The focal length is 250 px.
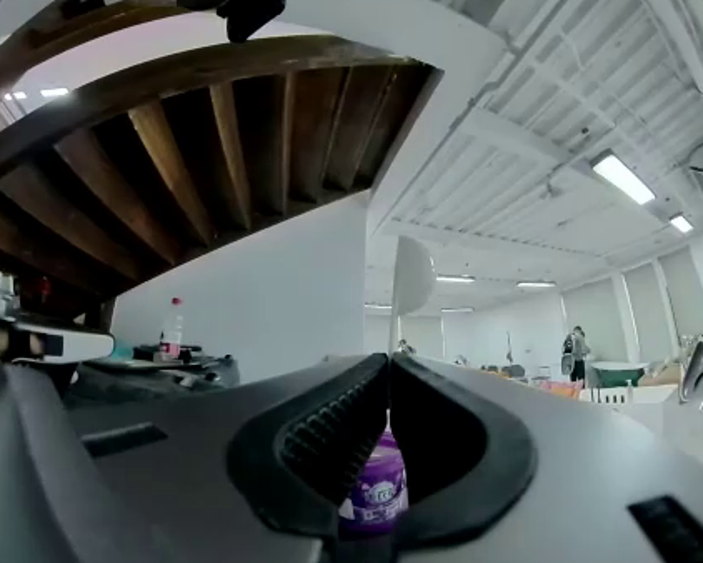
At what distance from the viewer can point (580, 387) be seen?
2.293 meters

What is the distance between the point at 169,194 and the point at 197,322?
0.871 metres

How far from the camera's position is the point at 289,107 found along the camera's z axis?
0.918 meters

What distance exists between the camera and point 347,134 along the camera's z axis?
1334mm

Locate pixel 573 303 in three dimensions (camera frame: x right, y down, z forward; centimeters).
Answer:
(454.1, 67.6, 410.0)

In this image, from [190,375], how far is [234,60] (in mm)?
934

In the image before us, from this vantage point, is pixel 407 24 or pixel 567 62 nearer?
pixel 407 24

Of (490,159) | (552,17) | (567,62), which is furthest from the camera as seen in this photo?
(490,159)

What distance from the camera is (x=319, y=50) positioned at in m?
0.689

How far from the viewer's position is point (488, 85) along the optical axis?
33.54 inches

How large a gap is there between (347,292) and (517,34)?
6.227 ft

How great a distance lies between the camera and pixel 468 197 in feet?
7.200

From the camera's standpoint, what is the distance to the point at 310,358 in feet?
5.736

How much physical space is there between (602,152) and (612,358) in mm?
4496

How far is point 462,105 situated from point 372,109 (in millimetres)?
485

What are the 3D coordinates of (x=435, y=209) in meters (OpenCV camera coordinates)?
(0.881, -0.753, 2.470)

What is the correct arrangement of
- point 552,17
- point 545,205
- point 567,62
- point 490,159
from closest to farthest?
point 552,17
point 567,62
point 490,159
point 545,205

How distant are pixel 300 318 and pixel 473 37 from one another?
1.869 meters

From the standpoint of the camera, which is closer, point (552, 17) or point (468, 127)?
point (552, 17)

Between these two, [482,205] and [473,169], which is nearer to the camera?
[473,169]

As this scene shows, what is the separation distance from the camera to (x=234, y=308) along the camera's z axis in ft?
5.434

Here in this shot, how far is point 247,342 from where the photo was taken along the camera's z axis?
1649mm

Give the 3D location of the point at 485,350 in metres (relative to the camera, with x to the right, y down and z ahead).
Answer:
(2.894, 1.631, 5.124)
